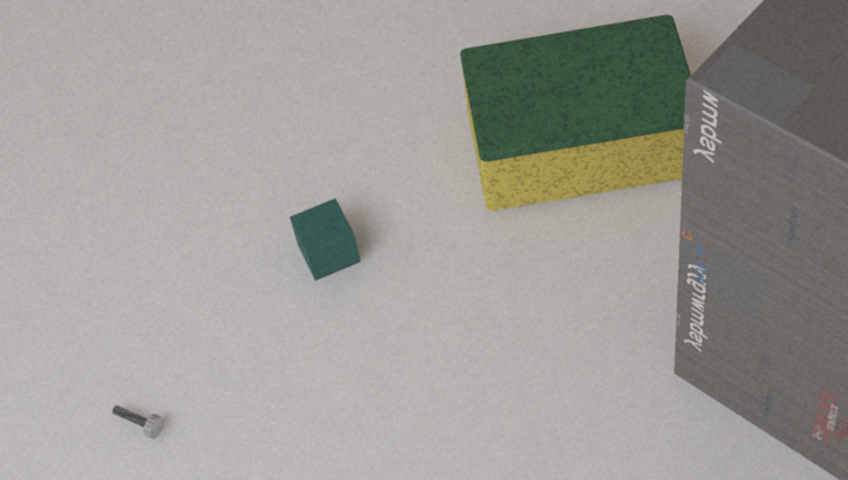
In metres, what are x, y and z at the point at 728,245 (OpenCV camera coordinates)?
(0.101, 0.002, 0.529)

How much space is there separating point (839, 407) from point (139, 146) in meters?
0.336

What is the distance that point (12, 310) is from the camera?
674mm

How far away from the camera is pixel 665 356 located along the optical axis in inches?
24.70

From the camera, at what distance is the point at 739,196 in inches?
19.86

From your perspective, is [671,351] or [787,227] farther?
[671,351]

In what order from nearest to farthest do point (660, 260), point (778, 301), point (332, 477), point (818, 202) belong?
point (818, 202)
point (778, 301)
point (332, 477)
point (660, 260)

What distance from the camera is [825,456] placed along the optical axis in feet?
1.913

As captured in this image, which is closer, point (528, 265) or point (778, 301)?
point (778, 301)

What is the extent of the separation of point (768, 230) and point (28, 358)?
31.8cm

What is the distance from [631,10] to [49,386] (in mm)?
312

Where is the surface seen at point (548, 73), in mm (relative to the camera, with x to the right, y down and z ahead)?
(52, -70, 666)

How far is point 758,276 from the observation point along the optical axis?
530 mm

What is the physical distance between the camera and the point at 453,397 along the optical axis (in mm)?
627

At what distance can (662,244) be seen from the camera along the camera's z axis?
65.9 cm

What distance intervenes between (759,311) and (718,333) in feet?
0.108

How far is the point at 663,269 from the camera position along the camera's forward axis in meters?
0.651
